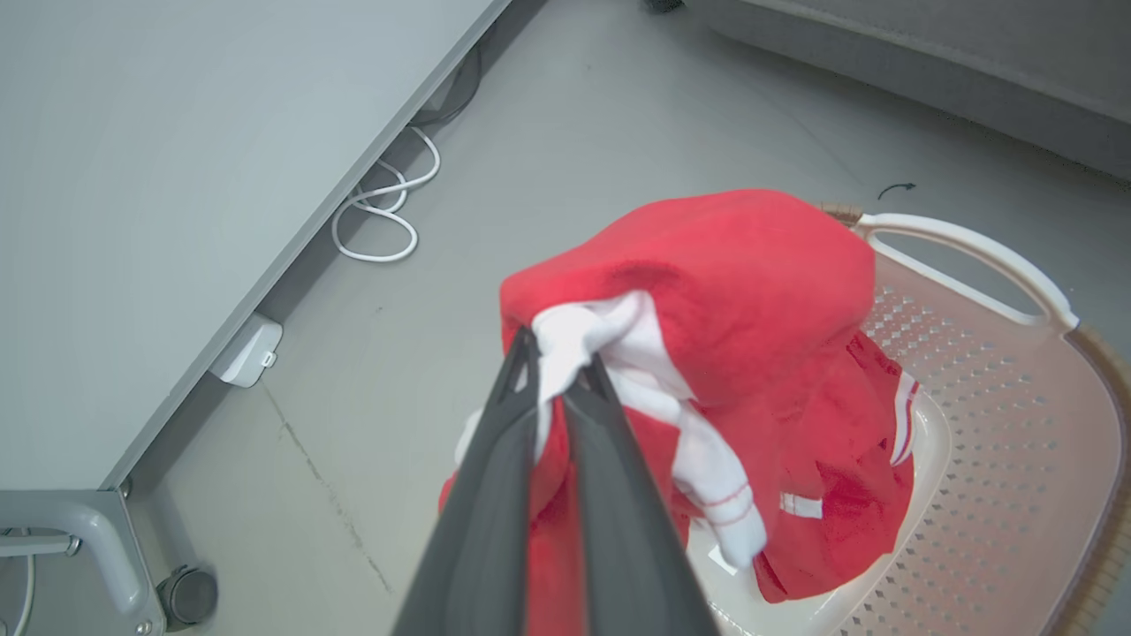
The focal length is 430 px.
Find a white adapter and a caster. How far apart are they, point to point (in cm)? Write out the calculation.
White adapter: pixel (248, 352), depth ≈ 55.7 cm
Caster: pixel (186, 594), depth ≈ 45.6 cm
Offset across the image ≈ 26.2 cm
Depth offset = 55.7 - 45.6 = 10.1 cm
Total distance = sqrt(offset across the image^2 + depth offset^2) = sqrt(26.2^2 + 10.1^2) = 28.1 cm
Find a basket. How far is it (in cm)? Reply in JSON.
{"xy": [998, 442], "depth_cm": 26.7}
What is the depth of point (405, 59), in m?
0.518
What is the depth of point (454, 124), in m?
0.624
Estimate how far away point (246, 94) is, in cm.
41.4
